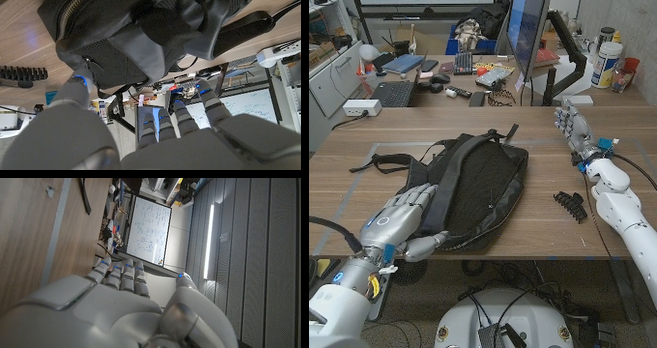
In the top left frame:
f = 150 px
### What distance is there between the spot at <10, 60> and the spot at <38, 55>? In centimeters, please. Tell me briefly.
Just about 7.3 centimeters.

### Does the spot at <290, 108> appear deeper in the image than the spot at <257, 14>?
Yes

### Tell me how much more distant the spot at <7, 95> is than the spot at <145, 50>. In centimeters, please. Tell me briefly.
Approximately 34.7 centimeters.

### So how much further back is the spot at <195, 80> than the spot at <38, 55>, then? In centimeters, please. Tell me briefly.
The spot at <195, 80> sits 95.1 centimeters further back.

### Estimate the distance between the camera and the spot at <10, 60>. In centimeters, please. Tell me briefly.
I'd say 36.2 centimeters.

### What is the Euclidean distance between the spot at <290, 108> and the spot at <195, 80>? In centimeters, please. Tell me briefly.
The distance is about 158.2 centimeters.

